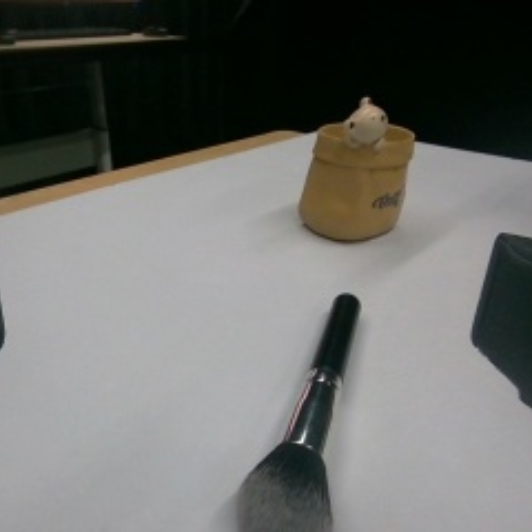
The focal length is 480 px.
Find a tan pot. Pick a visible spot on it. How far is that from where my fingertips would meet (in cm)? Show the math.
Where the fingertips would meet: at (246, 274), depth ≈ 11.2 cm
Tan pot: at (355, 182), depth ≈ 36.0 cm
Forward = object depth − fingertip depth = 36.0 − 11.2 = 24.8 cm
Right of the fingertips ≈ 10.4 cm
Down from the fingertips ≈ -6.4 cm
Straight-line distance = √(forward² + right² + down²) = √(24.8² + 10.4² + (-6.4)²) = 27.6 cm
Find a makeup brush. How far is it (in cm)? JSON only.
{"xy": [284, 504], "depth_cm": 15.7}
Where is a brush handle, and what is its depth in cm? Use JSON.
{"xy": [313, 415], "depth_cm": 19.8}
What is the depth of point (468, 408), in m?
0.224
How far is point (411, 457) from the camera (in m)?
0.200
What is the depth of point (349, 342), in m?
0.251
